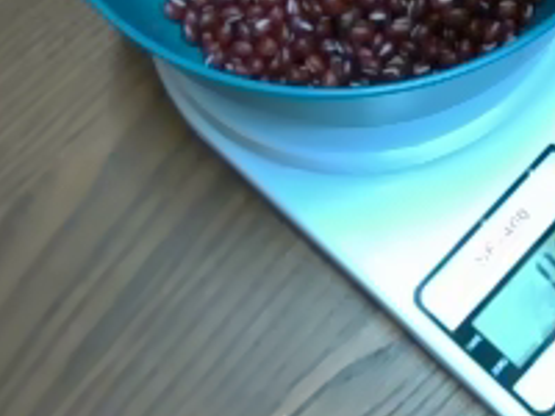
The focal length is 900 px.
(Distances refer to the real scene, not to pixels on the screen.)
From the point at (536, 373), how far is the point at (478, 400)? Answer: about 1.0in
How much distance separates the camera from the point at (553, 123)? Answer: about 11.0in
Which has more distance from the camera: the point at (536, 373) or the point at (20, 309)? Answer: the point at (20, 309)
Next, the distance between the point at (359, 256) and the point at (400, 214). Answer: about 0.7in
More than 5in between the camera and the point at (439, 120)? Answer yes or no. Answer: yes
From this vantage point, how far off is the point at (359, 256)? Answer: about 11.0in
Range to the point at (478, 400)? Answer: about 11.0in
